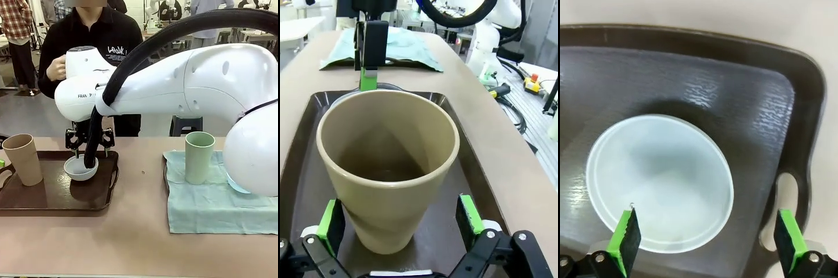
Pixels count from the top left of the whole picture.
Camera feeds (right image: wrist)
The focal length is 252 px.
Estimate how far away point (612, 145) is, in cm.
20.2
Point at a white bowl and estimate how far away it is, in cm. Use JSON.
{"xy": [659, 182], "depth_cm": 23.1}
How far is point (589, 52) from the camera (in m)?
0.207
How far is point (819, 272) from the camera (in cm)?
8.7
